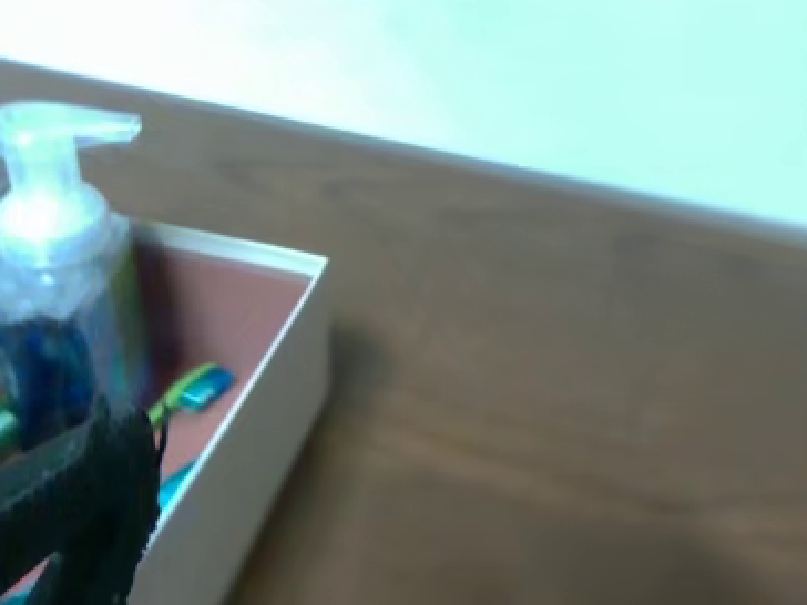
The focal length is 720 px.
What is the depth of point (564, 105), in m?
0.619
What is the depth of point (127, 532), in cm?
8.8
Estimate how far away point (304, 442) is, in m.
0.365
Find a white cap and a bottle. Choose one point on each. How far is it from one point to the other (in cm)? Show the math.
White cap: at (54, 211), depth ≈ 28.8 cm
Bottle: at (58, 289), depth ≈ 29.0 cm
Gap across the image ≈ 3.2 cm
Depth gap = 29.0 - 28.8 = 0.2 cm
Distance = √(gap across the image² + depth gap²) = √(3.2² + 0.2²) = 3.2 cm
